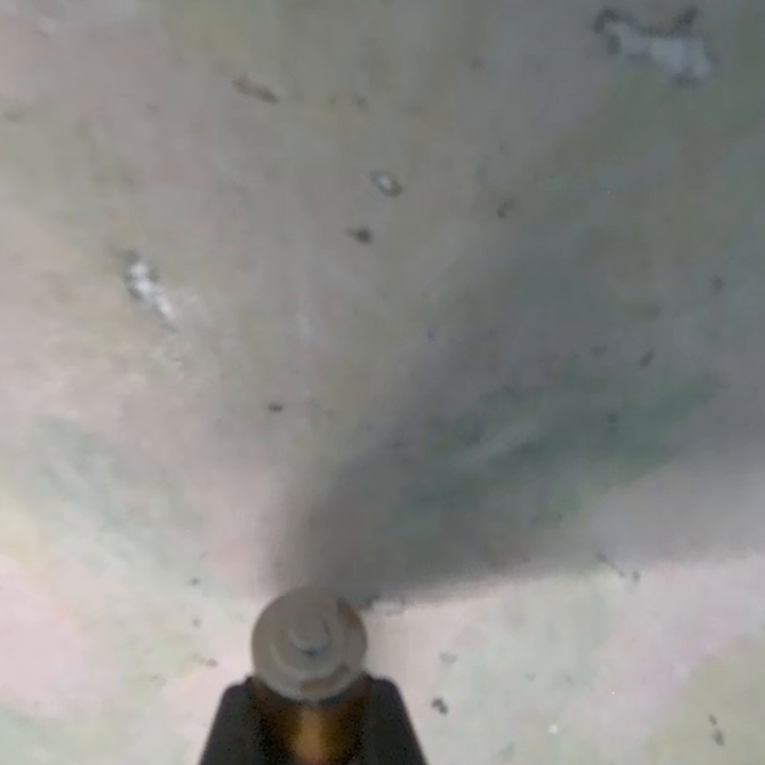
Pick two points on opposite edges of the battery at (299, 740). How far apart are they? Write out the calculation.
Physical size ≈ 1.1 cm
Opposite edges: (264, 740), (359, 740)
Size in pixels = 359 − 264 = 95 px
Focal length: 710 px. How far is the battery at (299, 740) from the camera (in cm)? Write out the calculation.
Distance = focal length × physical size ÷ size in pixels = 710 × 1.1 ÷ 95 = 8.2 cm
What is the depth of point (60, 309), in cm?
8.8
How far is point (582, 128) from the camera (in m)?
0.071
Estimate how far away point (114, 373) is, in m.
0.092
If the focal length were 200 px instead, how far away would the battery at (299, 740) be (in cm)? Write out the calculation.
Distance = focal length × physical size ÷ size in pixels = 200 × 1.1 ÷ 95 = 2.3 cm
